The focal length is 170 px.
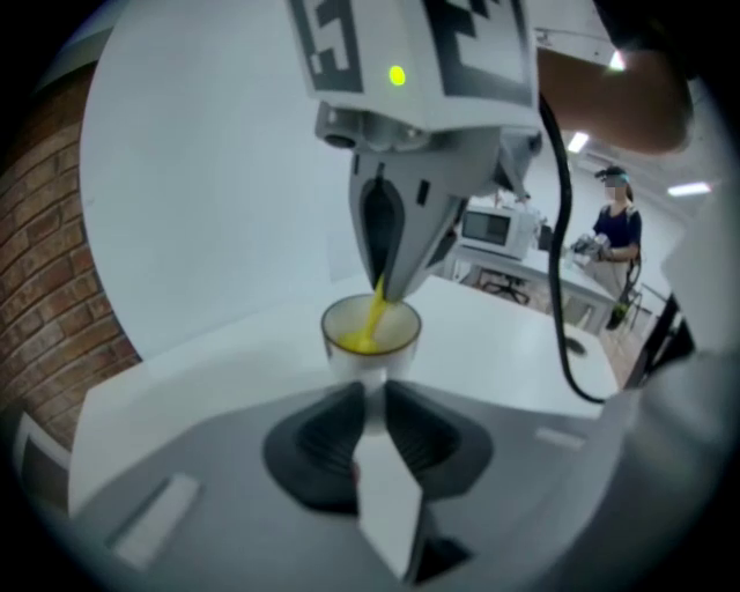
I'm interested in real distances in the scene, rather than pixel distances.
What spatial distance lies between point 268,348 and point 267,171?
11.10 inches

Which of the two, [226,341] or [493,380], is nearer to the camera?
[493,380]

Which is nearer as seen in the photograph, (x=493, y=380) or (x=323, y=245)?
(x=493, y=380)

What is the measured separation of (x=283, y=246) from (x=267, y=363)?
0.682 ft

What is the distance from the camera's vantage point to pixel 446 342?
236mm

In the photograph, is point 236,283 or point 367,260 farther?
point 236,283

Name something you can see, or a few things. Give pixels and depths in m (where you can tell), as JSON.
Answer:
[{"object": "microwave", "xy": [490, 229], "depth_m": 0.777}, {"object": "standing person", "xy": [620, 226]}]

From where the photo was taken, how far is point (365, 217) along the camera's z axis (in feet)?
0.417

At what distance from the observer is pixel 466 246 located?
0.891 metres

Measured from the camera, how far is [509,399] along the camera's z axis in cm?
14.8

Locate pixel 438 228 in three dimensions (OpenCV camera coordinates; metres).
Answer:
(0.032, -0.032, 0.077)

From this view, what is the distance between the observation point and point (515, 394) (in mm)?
151

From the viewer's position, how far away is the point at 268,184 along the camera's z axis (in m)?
0.238

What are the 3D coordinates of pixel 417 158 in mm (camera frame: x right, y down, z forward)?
(22, -65, 69)

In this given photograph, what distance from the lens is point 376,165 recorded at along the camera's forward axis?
0.304 feet

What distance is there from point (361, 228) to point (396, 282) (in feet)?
0.170

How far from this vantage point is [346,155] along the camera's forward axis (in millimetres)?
338

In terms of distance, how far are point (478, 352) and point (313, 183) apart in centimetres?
40.1
